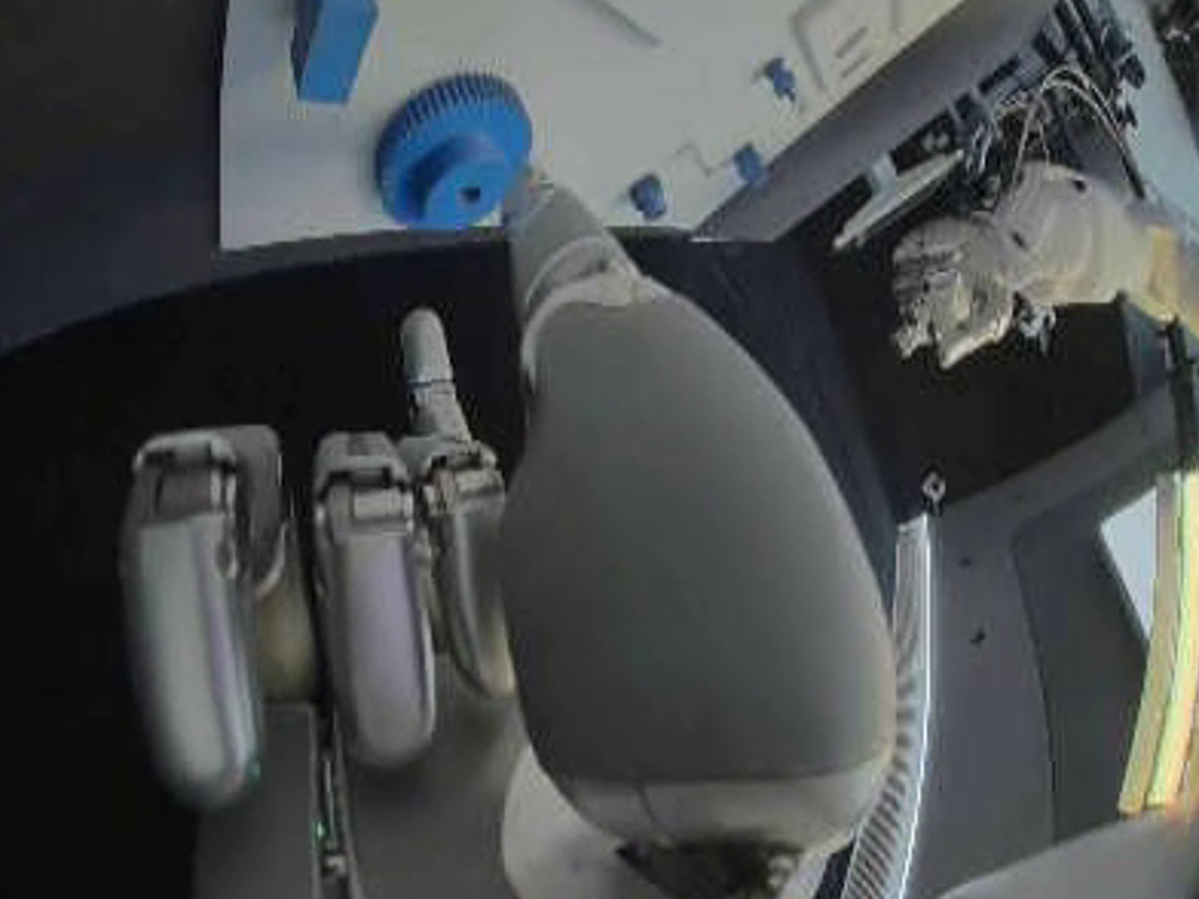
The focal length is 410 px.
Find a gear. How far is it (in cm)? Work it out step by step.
Location: (457, 154)
Opposite edges: (452, 77), (452, 227)
Span in pixels = 227 - 77 = 150 px
Physical span: about 4.6 cm
Depth = focal length * physical span / span in pixels = 410 * 4.6 / 150 = 12.6 cm
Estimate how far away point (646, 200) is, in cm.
24.6
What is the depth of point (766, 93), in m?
0.21
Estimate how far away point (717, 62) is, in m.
0.17
